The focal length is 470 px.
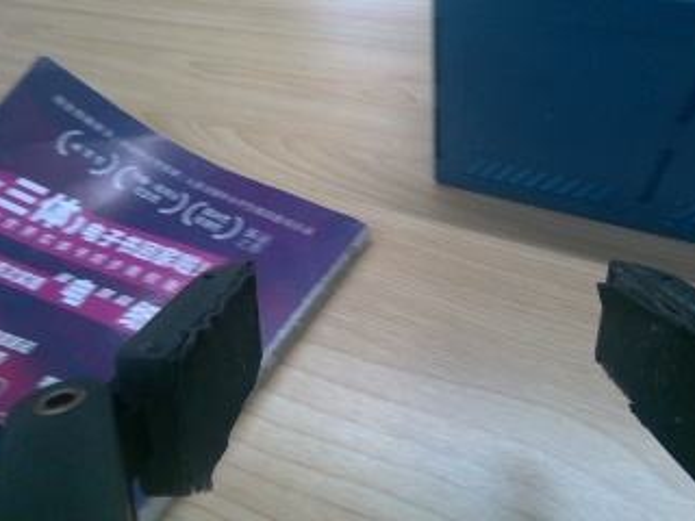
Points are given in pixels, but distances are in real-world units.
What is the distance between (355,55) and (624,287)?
257 millimetres

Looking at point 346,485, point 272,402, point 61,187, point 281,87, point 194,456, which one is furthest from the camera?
point 281,87

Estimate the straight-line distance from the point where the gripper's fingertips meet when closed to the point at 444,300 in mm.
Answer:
68

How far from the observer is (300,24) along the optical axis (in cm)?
32.7

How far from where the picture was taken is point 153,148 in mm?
234

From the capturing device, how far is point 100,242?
0.208 metres

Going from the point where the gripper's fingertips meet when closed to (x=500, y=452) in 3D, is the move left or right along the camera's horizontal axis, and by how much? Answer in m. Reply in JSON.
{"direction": "right", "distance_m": 0.028}

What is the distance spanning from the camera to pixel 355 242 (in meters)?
0.189

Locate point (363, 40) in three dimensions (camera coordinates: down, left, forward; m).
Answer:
(-0.142, -0.011, 0.304)

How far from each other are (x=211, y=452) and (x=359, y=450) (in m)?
0.088

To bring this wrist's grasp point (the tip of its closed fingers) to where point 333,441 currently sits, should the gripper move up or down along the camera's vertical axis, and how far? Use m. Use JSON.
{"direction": "down", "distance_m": 0.051}

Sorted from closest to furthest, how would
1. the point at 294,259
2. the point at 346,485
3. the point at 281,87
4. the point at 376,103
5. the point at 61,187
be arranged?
the point at 346,485, the point at 294,259, the point at 61,187, the point at 376,103, the point at 281,87

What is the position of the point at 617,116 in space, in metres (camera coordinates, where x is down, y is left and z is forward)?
(-0.049, -0.091, 0.152)

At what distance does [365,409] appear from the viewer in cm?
15.5

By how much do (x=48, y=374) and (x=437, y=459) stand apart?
13.5 cm

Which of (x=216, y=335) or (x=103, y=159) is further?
(x=103, y=159)

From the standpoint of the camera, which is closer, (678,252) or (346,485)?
(346,485)

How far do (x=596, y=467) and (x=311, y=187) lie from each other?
16.0 centimetres

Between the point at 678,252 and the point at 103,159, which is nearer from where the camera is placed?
the point at 678,252

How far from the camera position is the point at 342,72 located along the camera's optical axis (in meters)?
0.283

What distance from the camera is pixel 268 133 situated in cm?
25.5

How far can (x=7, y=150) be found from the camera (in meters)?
0.229

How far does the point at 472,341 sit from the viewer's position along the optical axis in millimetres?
163

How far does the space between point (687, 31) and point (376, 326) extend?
0.132 metres

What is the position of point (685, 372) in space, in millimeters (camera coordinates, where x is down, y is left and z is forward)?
(16, -49, 64)

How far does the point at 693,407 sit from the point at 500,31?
12.9 cm

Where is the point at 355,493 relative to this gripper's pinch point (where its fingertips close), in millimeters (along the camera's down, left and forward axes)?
(63, 16, 28)
